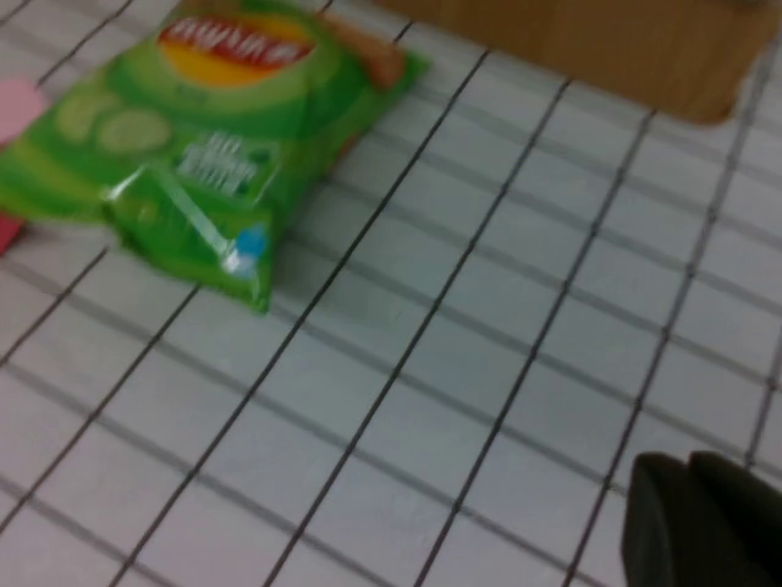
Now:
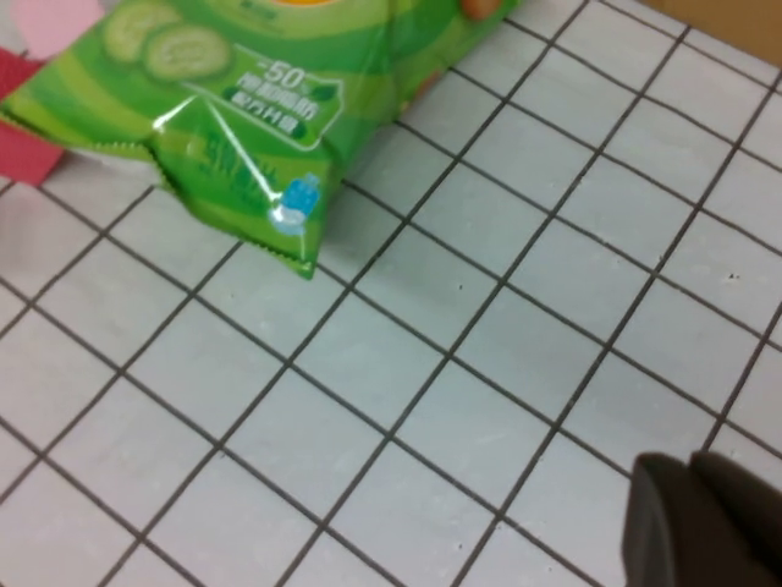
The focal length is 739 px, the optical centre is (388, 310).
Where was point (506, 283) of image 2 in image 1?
[437, 309]
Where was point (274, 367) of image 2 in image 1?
[237, 398]
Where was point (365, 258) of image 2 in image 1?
[310, 297]
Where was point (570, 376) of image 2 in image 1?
[502, 381]
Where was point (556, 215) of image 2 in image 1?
[473, 249]
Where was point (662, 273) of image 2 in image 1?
[571, 289]
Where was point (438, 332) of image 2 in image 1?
[382, 355]
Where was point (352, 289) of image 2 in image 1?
[301, 324]
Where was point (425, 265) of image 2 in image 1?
[365, 299]
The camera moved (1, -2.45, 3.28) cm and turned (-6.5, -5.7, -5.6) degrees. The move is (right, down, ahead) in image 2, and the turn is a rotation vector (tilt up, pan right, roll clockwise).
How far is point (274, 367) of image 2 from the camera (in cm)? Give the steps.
Same point in image 1: (237, 398)
Lens distortion: small
With the camera's turn undone = (237, 398) rotated by (6.5, 5.7, 5.6) degrees = (309, 302)
Shift in y = 302 − 367 = -65 px
Pixels from centre = 302 − 310 = -8 px
Depth = (focal length × move down − pixels from centre × move ahead) / shift = (739 × (-2.45) − (-8) × 3.28) / (-65) = (-1810.55 − (-26.24)) / (-65) = -1784.31 / (-65) = 27.5 cm
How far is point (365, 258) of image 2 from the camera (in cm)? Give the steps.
Same point in image 1: (310, 297)
Lens distortion: small
With the camera's turn undone = (310, 297) rotated by (6.5, 5.7, 5.6) degrees = (389, 209)
Shift in y = 209 − 258 = -49 px
Pixels from centre = 209 − 310 = -101 px
Depth = (focal length × move down − pixels from centre × move ahead) / shift = (739 × (-2.45) − (-101) × 3.28) / (-49) = (-1810.55 − (-331.28)) / (-49) = -1479.27 / (-49) = 30.2 cm
